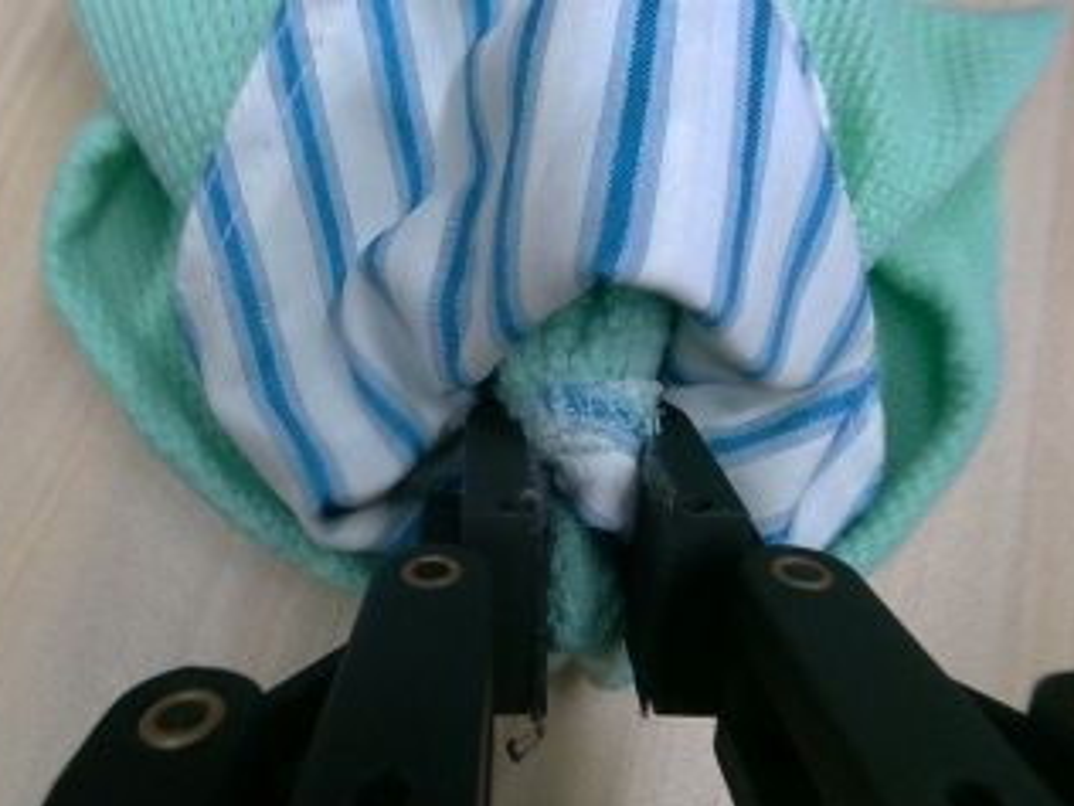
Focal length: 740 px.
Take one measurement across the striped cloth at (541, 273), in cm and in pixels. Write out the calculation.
Actual span ≈ 8.1 cm
Endpoints: (178, 276), (861, 271)
Span in pixels = √((861 − 178)² + (276 − 271)²) = 683 px
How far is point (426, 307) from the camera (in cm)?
8.2
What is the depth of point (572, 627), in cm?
8.7
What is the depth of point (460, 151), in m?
0.083
